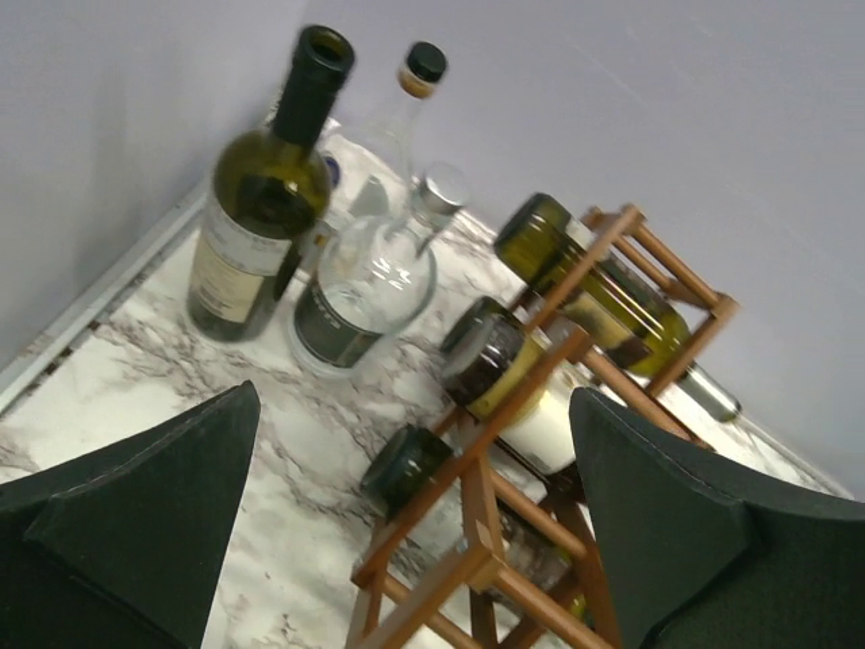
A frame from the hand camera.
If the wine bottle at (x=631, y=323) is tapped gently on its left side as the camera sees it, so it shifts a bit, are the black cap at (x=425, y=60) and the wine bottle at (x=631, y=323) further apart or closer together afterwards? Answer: further apart
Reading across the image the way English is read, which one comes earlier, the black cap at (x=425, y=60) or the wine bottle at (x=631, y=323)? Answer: the black cap
